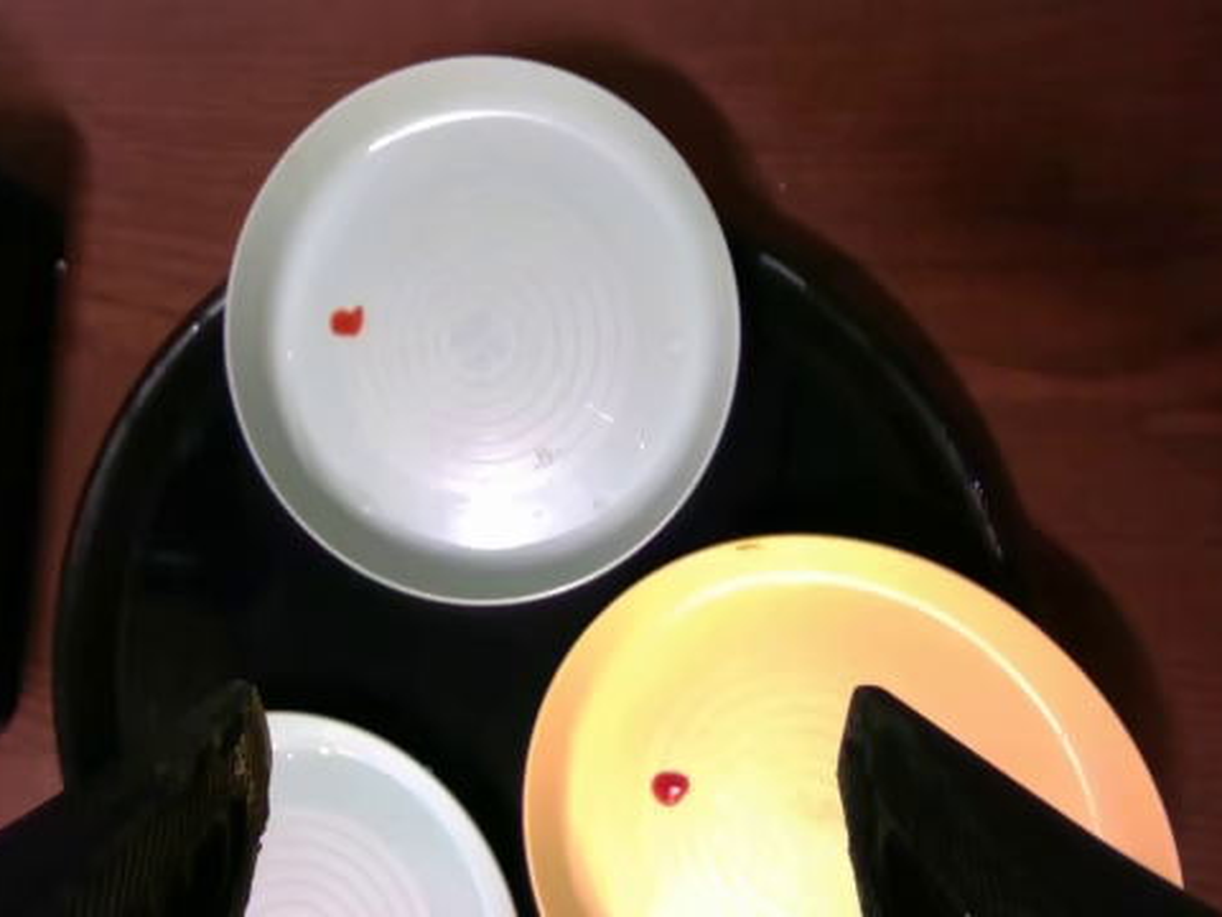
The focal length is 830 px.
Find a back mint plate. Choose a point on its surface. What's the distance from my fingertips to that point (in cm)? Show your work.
Where the fingertips would meet: pixel (543, 758), depth: about 9.5 cm
Back mint plate: pixel (482, 327), depth: about 30.1 cm
Forward = object depth - fingertip depth = 30.1 - 9.5 = 20.6 cm
Right of the fingertips: about -2.3 cm
Down from the fingertips: about -8.1 cm
Total distance = sqrt(forward^2 + right^2 + down^2) = sqrt(20.6^2 + (-2.3)^2 + (-8.1)^2) = 22.3 cm
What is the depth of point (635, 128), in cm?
26.3
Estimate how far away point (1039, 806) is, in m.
0.068
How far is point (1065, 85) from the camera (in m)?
0.271
